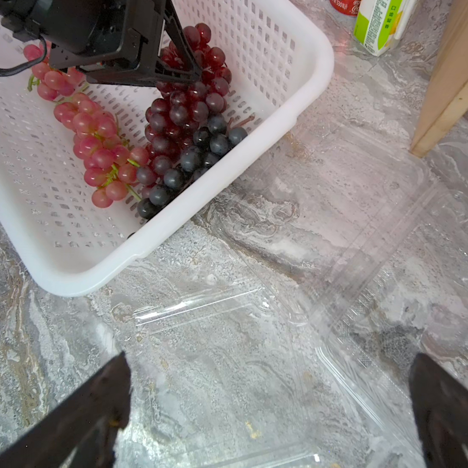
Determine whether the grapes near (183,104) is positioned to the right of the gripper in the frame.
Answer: no
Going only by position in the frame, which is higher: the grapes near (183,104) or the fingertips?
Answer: the grapes near (183,104)
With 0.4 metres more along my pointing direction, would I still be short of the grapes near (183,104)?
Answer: no
